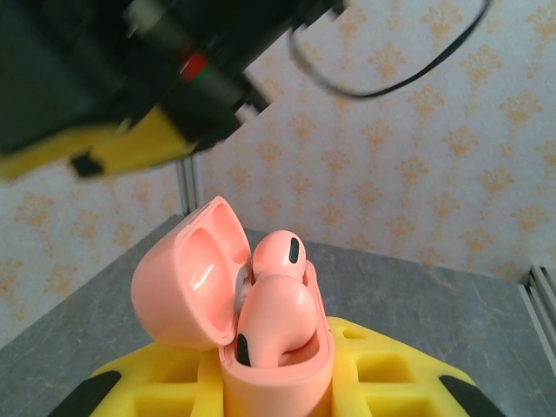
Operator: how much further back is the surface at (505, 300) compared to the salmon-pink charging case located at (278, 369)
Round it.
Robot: 50cm farther.
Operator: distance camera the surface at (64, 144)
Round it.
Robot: Roughly 11cm from the viewpoint.
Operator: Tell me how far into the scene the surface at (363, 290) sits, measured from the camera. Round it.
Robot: Roughly 57cm from the viewpoint.
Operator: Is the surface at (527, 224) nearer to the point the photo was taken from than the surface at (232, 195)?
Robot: yes
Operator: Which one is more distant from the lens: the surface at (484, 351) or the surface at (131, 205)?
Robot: It's the surface at (131, 205).
